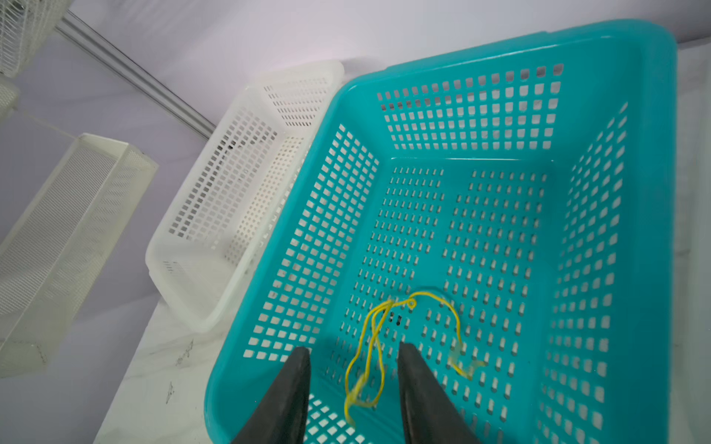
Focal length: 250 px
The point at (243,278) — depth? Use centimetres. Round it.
It's about 26 centimetres away.

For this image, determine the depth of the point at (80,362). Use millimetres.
About 477 millimetres from the camera.

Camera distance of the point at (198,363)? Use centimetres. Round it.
The point at (198,363) sits about 39 centimetres away.

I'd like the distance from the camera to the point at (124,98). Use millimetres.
Around 517 millimetres.

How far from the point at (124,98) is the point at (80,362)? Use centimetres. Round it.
About 49 centimetres.

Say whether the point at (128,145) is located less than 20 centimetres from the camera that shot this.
No

